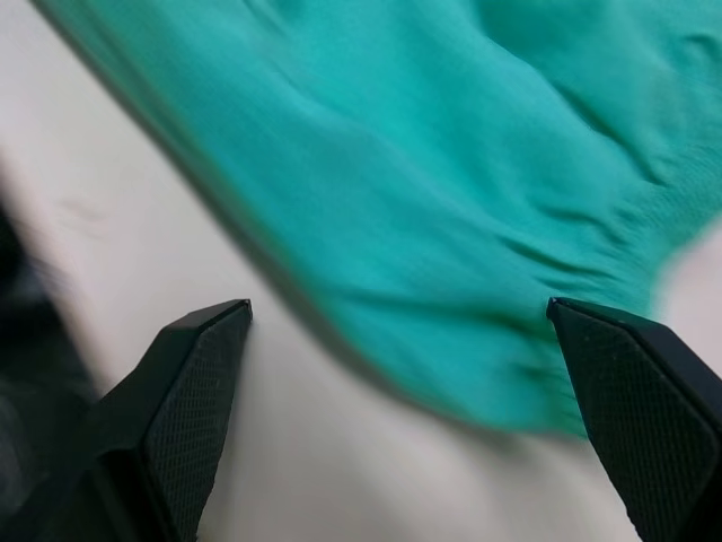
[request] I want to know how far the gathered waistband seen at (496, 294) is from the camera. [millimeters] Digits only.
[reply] 100
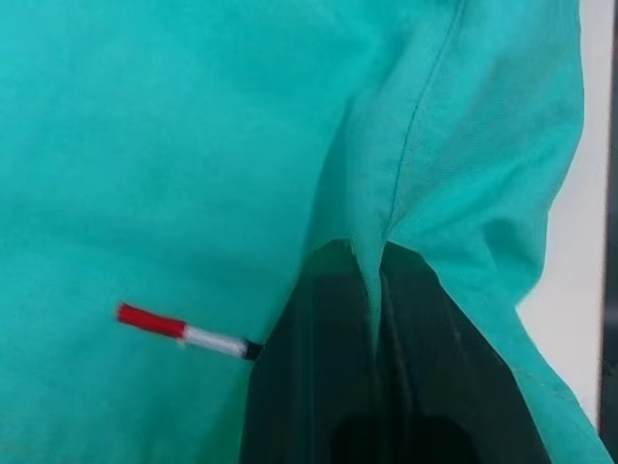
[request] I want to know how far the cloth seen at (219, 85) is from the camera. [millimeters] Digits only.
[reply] 121
